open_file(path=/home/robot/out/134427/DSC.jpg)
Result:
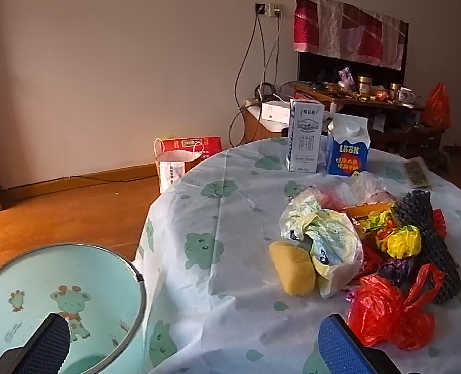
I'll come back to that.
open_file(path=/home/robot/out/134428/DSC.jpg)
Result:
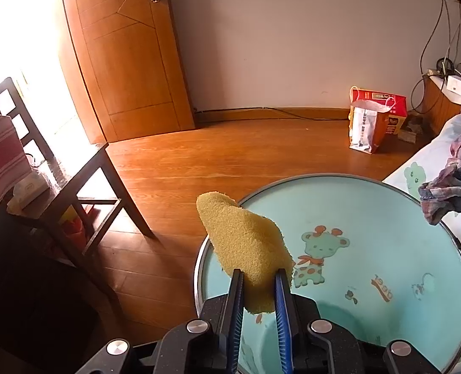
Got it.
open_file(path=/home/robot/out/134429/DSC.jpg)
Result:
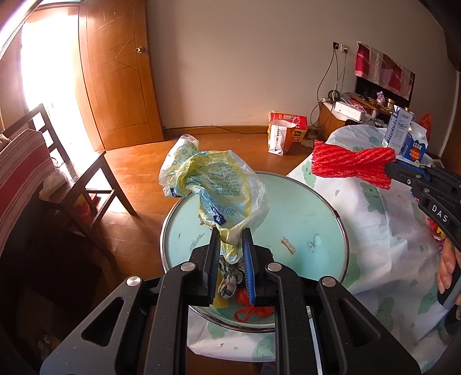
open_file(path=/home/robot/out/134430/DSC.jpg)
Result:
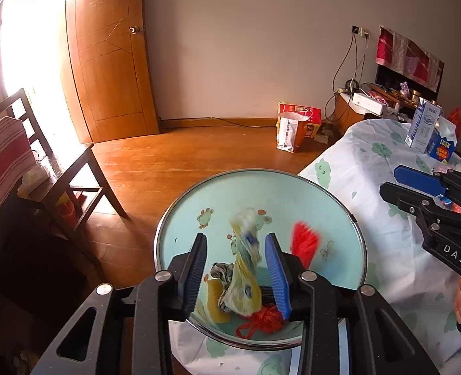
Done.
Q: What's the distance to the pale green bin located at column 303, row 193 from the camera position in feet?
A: approximately 0.9 feet
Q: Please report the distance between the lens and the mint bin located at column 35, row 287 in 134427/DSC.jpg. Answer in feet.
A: approximately 1.2 feet
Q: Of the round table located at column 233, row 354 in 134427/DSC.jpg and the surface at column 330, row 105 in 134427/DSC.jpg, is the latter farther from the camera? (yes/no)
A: yes
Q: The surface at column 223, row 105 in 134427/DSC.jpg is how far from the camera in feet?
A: approximately 6.2 feet
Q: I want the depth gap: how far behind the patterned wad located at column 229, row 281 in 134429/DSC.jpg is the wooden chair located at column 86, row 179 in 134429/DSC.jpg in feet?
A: approximately 1.0 feet
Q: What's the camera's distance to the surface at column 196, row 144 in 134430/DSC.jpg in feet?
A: approximately 5.1 feet
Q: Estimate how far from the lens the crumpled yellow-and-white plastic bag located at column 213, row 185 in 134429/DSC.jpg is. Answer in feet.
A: approximately 0.5 feet
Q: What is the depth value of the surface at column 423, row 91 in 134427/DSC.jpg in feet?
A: approximately 7.3 feet
